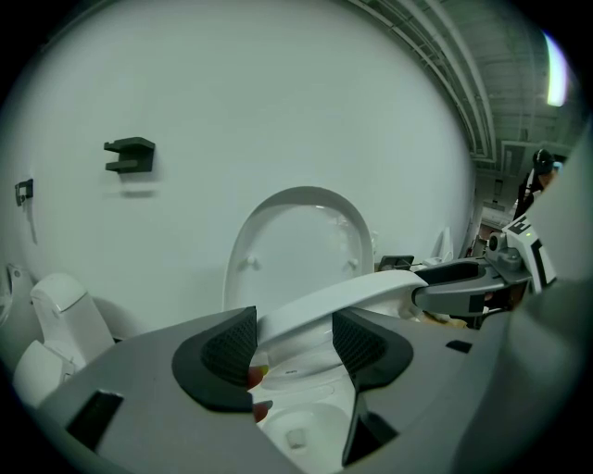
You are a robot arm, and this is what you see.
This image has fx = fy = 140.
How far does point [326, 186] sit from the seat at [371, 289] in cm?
About 51.6 cm
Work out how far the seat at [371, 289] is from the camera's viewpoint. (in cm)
About 9.6 cm
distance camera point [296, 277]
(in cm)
About 31.9 cm
